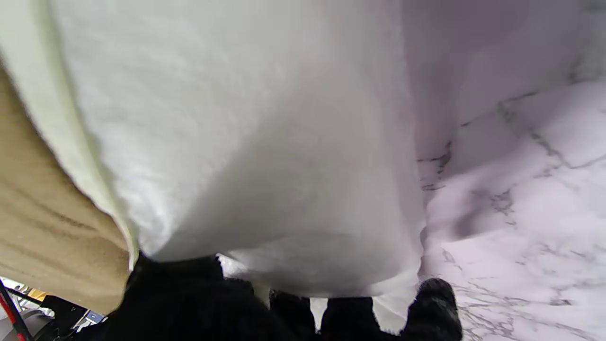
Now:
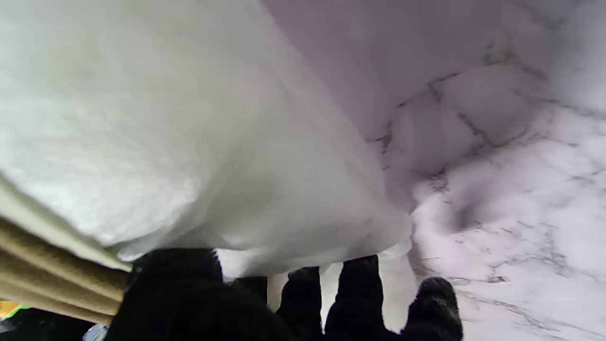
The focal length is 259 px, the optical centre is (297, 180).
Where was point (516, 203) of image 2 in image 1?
[592, 227]
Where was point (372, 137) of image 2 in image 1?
[429, 157]
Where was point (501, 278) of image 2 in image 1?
[565, 301]
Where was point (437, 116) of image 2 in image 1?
[506, 136]
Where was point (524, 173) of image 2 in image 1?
[605, 195]
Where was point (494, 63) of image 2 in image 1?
[579, 82]
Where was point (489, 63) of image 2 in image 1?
[573, 82]
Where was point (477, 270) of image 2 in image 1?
[538, 292]
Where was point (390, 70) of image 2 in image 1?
[454, 90]
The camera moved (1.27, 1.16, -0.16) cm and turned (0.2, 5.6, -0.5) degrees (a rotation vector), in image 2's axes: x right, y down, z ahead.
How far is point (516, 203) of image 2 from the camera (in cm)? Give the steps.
Match in image 1: (592, 227)
Lens distortion: too large to triangulate
Depth by eye ≈ 13.6 cm
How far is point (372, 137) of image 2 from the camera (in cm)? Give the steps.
Match in image 1: (429, 157)
Lens distortion: small
Without the rotation = (429, 157) rotated by (-0.2, -5.6, 0.5) degrees = (399, 160)
Parallax in x = 399 − 372 = 27 px
Pixels from centre = 399 − 297 = 102 px
Depth = (focal length × move right − pixels from centre × move ahead) / parallax = (259 × 1.27 − 102 × (-0.16)) / 27 = (328.93 − (-16.32)) / 27 = 345.25 / 27 = 12.8 cm
